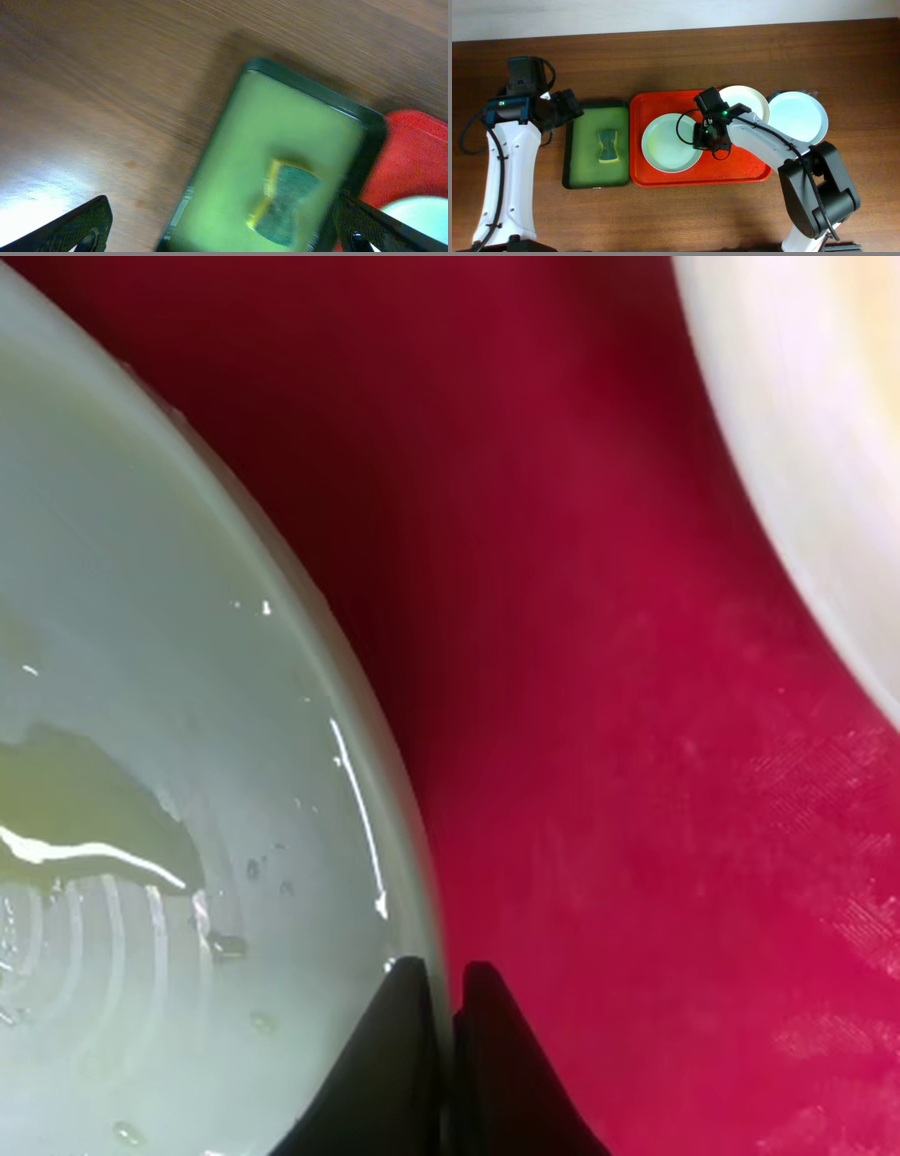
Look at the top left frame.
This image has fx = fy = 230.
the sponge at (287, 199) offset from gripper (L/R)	Right: 74 millimeters
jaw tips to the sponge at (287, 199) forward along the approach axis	131 millimeters
